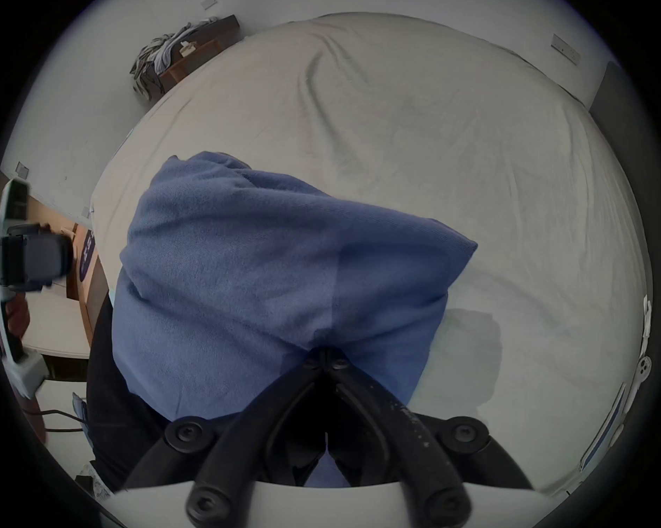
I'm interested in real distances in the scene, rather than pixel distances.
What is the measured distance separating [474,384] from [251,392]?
5.42 inches

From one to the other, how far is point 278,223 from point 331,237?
0.024m

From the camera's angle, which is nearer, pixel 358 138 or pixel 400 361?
pixel 400 361

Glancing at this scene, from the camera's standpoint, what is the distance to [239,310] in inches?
3.44

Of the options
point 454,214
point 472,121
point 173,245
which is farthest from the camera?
point 472,121

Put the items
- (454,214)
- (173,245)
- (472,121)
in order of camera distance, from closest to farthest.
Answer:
(173,245) < (454,214) < (472,121)

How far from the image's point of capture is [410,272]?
8.7 cm

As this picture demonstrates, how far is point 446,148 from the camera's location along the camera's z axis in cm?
13.7

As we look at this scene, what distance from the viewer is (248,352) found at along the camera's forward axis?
3.66 inches

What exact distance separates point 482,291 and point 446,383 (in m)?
0.063

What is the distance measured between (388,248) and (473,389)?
4.37 inches

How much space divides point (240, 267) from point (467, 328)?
0.134 meters

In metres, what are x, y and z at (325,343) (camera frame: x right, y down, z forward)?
(-0.002, 0.040, 0.094)

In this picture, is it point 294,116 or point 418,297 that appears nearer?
point 418,297

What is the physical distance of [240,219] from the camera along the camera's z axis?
84 mm

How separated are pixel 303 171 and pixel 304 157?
16 mm

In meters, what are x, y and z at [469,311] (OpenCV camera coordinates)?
(0.088, 0.030, 0.104)

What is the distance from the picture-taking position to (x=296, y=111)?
0.588ft

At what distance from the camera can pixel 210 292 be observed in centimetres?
8.6

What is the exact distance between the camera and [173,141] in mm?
234

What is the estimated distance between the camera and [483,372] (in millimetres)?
92

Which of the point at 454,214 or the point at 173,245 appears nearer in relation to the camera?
the point at 173,245

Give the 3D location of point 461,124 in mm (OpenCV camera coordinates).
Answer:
(136, -145, 143)
